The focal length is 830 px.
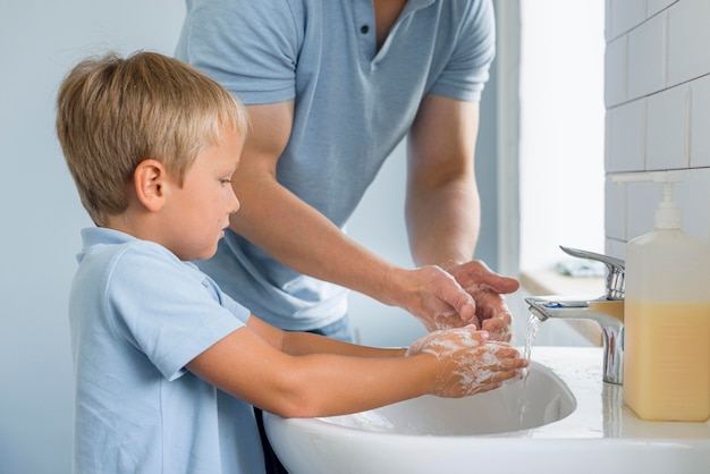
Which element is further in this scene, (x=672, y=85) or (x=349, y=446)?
(x=672, y=85)

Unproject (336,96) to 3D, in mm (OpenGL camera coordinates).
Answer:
(-30, 226, -1343)

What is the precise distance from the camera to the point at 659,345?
0.78 meters

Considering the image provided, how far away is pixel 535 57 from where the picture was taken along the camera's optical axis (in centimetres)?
245

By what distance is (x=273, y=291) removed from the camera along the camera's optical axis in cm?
139

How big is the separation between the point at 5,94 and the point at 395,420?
211 cm

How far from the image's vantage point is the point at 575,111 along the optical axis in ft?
7.99

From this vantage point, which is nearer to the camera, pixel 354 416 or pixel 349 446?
pixel 349 446

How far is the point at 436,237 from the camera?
4.73 feet

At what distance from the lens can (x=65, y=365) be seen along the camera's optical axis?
8.95ft

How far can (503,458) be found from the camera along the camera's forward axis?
2.35 ft

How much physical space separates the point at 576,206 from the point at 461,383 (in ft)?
5.37

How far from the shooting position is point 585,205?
2.40 meters

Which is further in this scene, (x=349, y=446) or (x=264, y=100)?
(x=264, y=100)

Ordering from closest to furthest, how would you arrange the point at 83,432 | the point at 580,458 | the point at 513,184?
the point at 580,458, the point at 83,432, the point at 513,184

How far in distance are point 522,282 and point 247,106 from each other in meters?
1.38

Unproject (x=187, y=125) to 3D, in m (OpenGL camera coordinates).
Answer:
(-0.18, 0.12, -0.91)

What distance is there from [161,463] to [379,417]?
0.30 m

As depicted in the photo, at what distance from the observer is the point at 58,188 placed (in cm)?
270

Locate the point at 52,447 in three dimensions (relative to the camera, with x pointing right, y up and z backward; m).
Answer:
(-0.99, -0.69, -2.73)

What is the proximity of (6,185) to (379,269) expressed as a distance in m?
1.93

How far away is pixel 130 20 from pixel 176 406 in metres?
2.15

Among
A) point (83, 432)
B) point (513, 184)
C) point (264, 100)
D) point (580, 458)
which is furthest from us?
point (513, 184)
